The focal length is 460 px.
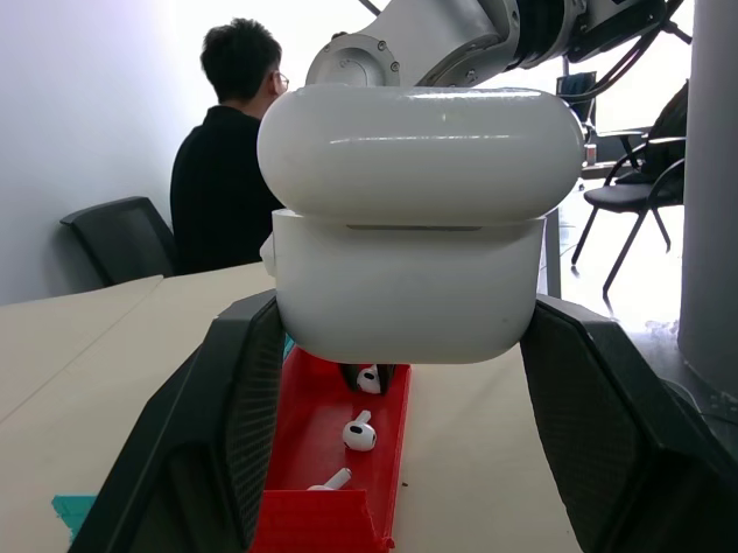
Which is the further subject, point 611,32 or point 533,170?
point 611,32

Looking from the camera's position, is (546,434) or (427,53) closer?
(546,434)

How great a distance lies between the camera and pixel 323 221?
0.080 m

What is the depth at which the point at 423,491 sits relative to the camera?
25.0 cm

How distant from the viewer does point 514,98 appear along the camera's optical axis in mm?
73

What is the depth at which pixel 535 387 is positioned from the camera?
90 millimetres

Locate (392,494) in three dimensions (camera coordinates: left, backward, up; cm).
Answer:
(-1.2, -24.1, -11.5)

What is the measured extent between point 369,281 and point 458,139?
0.096 ft

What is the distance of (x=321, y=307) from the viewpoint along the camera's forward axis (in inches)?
3.38

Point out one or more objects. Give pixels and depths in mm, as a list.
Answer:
- open white case [417, 224]: 79 mm

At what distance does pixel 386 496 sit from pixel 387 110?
22.2 cm

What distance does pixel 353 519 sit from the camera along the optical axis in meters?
0.176

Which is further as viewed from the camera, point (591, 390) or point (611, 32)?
point (611, 32)

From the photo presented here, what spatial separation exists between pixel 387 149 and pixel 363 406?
276mm

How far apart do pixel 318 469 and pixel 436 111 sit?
24.9 centimetres

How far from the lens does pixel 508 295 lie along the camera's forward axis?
0.083 metres

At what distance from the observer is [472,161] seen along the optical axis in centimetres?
7.0

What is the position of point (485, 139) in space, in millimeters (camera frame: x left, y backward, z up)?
(-18, -70, 21)
